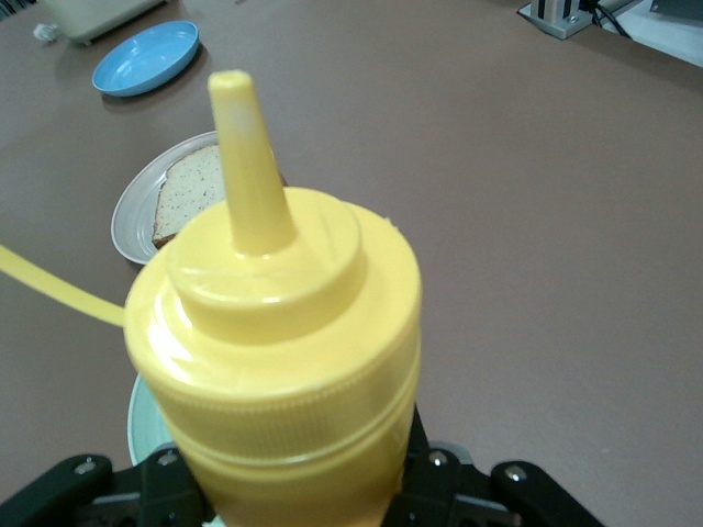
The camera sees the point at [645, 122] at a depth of 38.4 centimeters.
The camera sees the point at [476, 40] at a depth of 52.6 centimeters.
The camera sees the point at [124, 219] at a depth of 48.0 centimeters.
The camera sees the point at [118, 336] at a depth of 41.1 centimeters.
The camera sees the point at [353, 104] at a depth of 51.9 centimeters.
